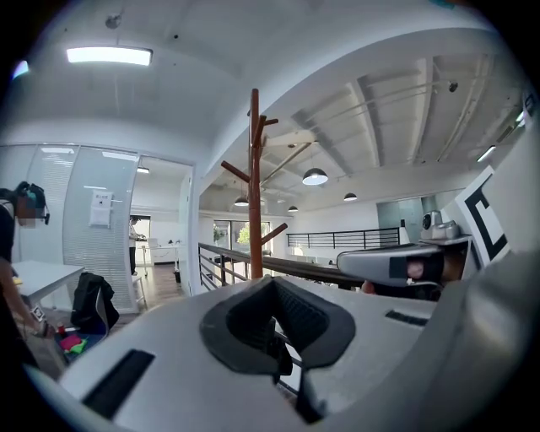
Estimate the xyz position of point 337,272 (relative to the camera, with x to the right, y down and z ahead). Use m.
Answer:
(0.301, 0.258, 0.514)

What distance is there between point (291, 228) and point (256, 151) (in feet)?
23.530

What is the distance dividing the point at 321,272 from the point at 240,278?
83.8 centimetres

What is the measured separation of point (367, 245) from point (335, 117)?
17.403 ft

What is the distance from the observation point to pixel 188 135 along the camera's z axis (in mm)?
1922

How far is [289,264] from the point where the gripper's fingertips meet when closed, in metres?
0.653

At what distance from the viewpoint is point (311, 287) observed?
0.084 meters

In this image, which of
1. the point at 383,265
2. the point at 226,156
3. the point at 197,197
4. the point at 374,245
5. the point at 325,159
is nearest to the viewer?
the point at 383,265

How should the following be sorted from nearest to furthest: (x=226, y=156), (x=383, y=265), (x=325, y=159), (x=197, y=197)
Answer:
(x=383, y=265), (x=226, y=156), (x=197, y=197), (x=325, y=159)

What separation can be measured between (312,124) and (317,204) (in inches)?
163.23

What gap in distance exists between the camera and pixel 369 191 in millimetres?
4780

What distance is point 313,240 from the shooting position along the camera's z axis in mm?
6516

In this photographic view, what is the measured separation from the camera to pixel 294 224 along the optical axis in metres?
7.200

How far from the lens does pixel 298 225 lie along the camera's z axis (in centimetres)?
706.9

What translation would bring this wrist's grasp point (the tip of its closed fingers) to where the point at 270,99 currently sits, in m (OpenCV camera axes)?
(-0.012, -1.062, 0.764)

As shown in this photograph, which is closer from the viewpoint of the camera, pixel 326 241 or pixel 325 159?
pixel 325 159

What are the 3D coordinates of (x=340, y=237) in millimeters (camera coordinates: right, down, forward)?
(3369, 1066, 5683)

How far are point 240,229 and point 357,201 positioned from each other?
5609 mm

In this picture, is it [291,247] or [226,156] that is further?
[291,247]

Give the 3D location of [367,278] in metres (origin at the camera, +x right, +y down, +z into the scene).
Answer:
(0.092, 0.060, 0.097)

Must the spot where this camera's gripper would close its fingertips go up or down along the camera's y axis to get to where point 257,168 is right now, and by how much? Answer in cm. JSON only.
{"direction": "up", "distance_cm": 18.1}

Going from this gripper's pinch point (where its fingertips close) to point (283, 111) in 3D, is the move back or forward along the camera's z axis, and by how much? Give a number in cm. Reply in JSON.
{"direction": "forward", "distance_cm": 81.6}

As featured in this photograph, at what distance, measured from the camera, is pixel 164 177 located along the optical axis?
354.2 cm

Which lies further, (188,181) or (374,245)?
(374,245)

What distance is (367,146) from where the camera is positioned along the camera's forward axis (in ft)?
10.945

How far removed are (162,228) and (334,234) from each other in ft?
23.465

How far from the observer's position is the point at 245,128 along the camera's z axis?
3.666ft
